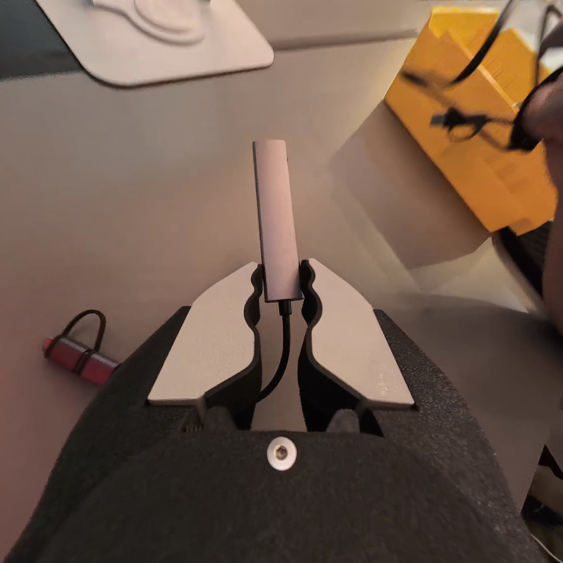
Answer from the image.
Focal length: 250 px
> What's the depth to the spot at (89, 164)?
around 20.7 cm
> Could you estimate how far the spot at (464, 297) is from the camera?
around 30.2 cm
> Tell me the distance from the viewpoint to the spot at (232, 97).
around 28.2 cm
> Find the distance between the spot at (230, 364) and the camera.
around 7.2 cm
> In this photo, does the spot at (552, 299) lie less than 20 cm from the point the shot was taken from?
nope
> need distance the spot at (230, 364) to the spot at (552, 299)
around 37.0 cm
